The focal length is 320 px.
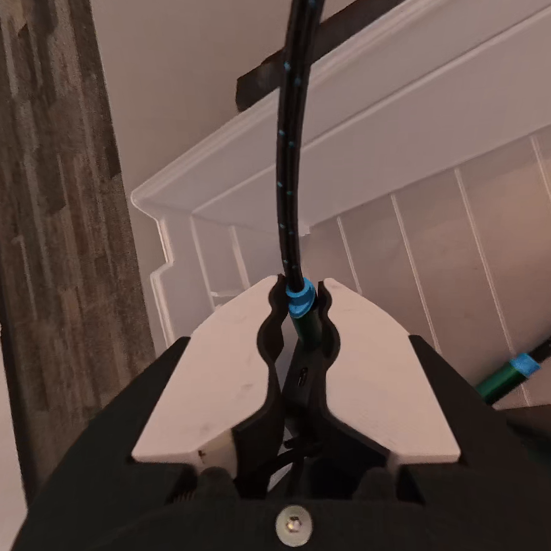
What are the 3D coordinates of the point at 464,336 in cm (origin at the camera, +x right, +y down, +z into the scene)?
(10.4, 3.4, 16.2)

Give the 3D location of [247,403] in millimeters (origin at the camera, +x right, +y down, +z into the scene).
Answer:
(-6, 30, 73)

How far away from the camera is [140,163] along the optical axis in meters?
0.300

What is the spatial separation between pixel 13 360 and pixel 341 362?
8.400 ft

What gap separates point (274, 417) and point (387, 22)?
108 millimetres

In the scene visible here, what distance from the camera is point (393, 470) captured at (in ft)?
0.187

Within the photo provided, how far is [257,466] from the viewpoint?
2.88 inches

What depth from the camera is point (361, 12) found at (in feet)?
0.649

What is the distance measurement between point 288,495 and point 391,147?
6.11 inches

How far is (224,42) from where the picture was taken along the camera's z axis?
0.252 meters

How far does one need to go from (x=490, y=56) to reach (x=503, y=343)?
0.414ft

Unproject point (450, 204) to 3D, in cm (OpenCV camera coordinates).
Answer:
(9.6, -3.7, 16.8)

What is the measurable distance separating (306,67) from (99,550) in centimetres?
10.0

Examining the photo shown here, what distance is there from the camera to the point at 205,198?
151 mm

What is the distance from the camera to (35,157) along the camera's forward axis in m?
1.887

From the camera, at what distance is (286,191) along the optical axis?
97 mm

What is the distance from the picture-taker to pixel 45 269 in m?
1.841
